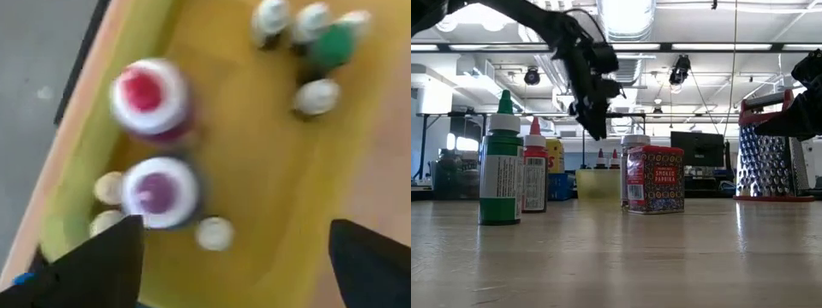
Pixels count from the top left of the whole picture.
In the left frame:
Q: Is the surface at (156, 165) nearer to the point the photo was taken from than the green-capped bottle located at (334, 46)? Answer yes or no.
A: Yes.
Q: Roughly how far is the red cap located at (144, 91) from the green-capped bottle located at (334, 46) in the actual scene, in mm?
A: I'd say 96mm.
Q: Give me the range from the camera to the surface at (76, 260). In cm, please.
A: Roughly 7.7cm.
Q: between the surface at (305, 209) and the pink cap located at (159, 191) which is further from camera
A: The surface at (305, 209) is deeper.
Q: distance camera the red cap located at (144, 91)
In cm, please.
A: The camera is 14.6cm from the red cap located at (144, 91).
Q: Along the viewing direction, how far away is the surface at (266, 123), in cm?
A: 24.5cm from the camera.
